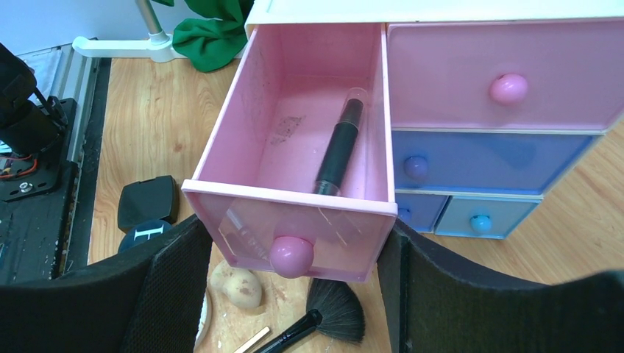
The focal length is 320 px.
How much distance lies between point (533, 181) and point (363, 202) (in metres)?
0.223

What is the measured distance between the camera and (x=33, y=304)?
0.048 m

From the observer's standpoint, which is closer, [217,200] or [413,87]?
[217,200]

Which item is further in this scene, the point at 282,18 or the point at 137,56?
the point at 137,56

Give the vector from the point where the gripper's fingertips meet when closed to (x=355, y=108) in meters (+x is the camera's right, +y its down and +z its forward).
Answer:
(0.036, -0.063, 0.060)

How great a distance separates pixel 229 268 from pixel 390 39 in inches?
9.62

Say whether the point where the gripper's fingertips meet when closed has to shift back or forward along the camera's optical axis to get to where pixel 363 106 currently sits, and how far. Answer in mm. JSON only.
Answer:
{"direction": "forward", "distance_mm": 68}

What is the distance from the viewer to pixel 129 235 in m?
0.348

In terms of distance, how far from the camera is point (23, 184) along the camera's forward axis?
428 mm

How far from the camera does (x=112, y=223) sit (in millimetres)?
390

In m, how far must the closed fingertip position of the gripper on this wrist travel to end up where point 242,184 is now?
0.034

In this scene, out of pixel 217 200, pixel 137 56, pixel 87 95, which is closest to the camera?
pixel 217 200

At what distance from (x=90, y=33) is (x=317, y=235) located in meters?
0.778

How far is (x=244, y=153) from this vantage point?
0.163m

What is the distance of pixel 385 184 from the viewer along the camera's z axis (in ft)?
0.374

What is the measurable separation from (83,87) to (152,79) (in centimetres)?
13.2

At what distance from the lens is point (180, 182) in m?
0.420

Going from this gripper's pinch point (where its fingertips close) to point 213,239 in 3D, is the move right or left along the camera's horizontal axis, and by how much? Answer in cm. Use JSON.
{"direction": "left", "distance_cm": 3.5}

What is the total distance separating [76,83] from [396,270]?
0.689 m

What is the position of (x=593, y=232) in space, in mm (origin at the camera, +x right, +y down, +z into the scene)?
(302, 61, 333)

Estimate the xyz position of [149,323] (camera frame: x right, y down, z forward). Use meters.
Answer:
(-0.042, 0.039, 0.083)

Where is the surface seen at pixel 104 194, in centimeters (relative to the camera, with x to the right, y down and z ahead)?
(-27.3, 2.7, 41.9)

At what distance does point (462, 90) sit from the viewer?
0.195m

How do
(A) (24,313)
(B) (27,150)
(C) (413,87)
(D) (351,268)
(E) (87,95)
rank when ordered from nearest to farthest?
(A) (24,313)
(D) (351,268)
(C) (413,87)
(B) (27,150)
(E) (87,95)

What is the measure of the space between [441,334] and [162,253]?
0.076 metres

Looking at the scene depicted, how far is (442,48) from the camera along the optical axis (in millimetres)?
176

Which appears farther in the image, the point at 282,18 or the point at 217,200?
the point at 282,18
